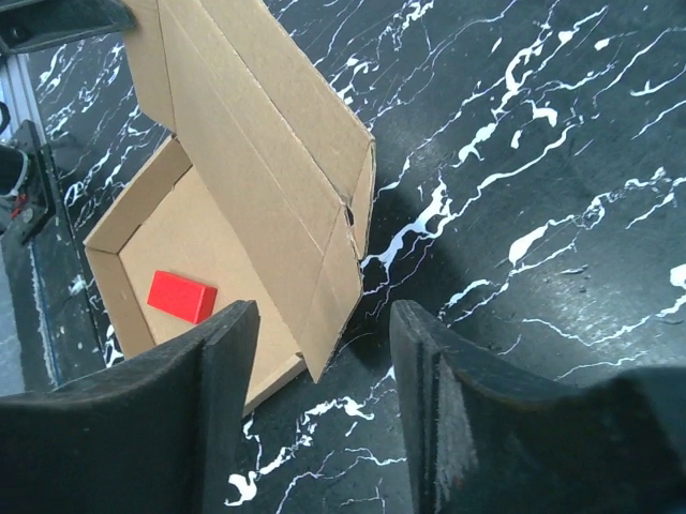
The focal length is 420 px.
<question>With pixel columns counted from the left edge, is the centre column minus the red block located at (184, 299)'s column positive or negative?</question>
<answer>positive</answer>
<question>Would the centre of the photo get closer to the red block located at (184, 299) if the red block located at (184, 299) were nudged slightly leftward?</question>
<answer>no</answer>
